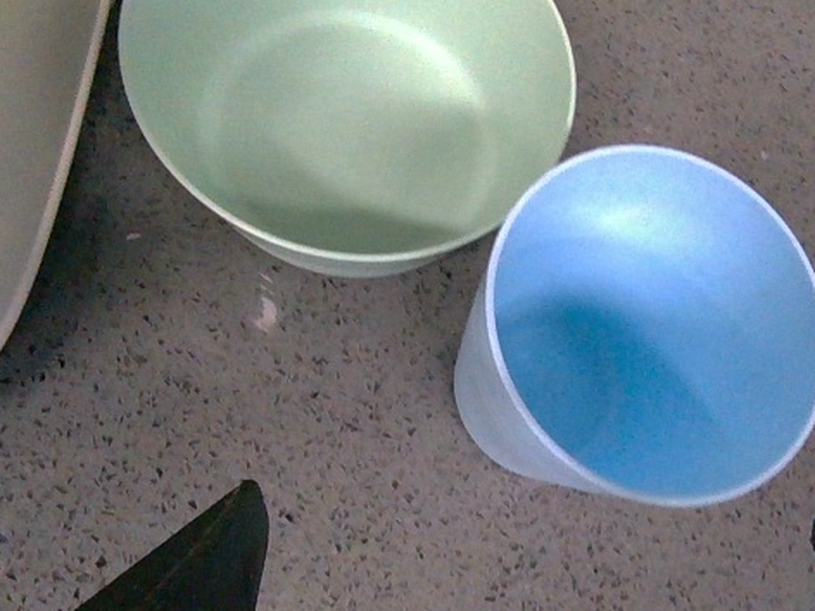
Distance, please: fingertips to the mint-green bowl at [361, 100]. 6.7 inches
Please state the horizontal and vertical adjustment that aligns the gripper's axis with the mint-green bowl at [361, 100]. left by 1.8 inches; up by 1.3 inches
